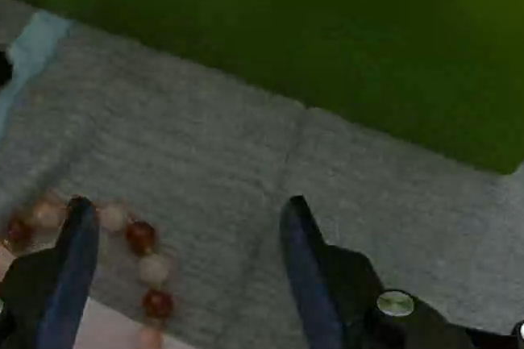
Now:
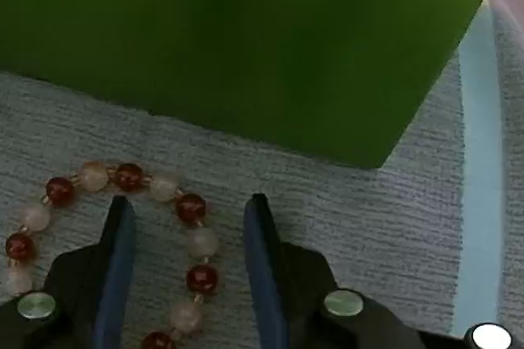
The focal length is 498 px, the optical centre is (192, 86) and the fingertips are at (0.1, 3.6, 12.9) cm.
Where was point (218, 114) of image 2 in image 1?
[369, 111]
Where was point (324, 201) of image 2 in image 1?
[458, 204]
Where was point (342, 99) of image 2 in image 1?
[494, 109]
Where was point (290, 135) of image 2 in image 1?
[436, 139]
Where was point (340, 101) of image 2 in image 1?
[492, 111]
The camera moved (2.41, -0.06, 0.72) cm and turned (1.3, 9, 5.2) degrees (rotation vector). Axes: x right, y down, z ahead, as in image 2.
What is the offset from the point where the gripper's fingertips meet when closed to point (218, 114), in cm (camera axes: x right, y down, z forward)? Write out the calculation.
Match in image 1: (369, 111)
Lens distortion: too large to triangulate
Estimated depth ≈ 13.6 cm
Right of the camera = (x - centre x) · depth / focal length = (218 - 192) · 13.6 / 498 = 0.7 cm
Down from the camera = (y - centre y) · depth / focal length = (114 - 86) · 13.6 / 498 = 0.8 cm
From the fingertips = (right, down, depth) - fingertips = (0.7, 0.8, 13.6) - (0.1, 3.6, 12.9) = (0.6, -2.8, 0.7) cm
If I closed now, would that point be between the fingertips? no
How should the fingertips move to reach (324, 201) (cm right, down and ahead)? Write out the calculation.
Match in image 1: (458, 204)
Lens distortion: too large to triangulate
Estimated depth ≈ 13.2 cm
Right of the camera ≈ 3.7 cm
Down from the camera ≈ 3.2 cm
From the fingertips = (right, down, depth) - fingertips = (3.7, 3.2, 13.2) - (0.1, 3.6, 12.9) = (3.6, -0.4, 0.3) cm
If I closed now, would that point be between the fingertips? maybe
